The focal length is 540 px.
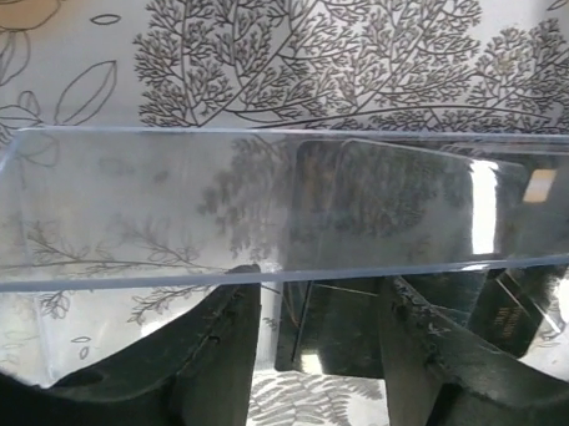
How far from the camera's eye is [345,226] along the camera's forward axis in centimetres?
15.6

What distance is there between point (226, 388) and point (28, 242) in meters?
0.07

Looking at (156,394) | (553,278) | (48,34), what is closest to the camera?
(156,394)

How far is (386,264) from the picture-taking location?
0.482 ft

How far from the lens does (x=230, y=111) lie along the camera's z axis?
0.453 feet

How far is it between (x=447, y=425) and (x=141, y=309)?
0.12m

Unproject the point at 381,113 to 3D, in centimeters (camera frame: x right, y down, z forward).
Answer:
(2.7, -2.7, 14.7)

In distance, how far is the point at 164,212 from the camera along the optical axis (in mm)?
149

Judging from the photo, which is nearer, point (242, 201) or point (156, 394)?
point (156, 394)

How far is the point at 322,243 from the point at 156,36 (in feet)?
0.23

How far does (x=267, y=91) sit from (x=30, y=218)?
0.07 m

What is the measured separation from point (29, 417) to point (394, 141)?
0.428ft

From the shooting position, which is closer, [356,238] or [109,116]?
[109,116]

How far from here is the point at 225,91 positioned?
135mm

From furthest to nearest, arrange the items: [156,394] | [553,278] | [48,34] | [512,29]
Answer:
[553,278] → [512,29] → [48,34] → [156,394]

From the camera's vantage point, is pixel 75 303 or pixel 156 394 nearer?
pixel 156 394

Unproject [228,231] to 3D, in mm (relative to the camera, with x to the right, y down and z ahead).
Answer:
(-16, 5, 157)

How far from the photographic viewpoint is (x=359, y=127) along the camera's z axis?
149 millimetres

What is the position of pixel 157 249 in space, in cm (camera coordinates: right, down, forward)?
(-3.5, 1.0, 15.4)

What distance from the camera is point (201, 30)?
0.414 feet

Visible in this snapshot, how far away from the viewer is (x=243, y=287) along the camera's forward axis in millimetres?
128

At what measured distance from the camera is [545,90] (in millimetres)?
154

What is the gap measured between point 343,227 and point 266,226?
0.074 feet
